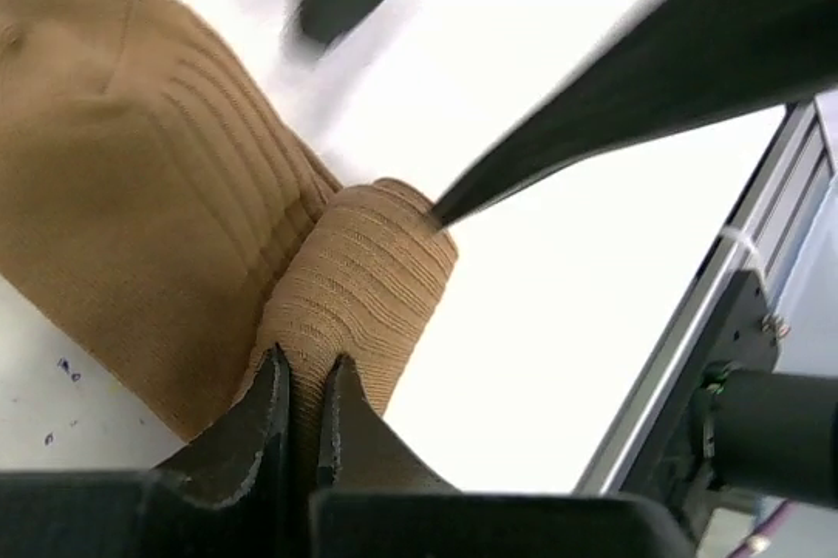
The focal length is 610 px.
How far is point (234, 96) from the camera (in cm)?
14.8
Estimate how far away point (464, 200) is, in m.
0.110
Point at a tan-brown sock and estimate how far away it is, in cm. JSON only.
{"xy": [87, 132], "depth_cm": 13.0}
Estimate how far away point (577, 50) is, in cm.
26.6
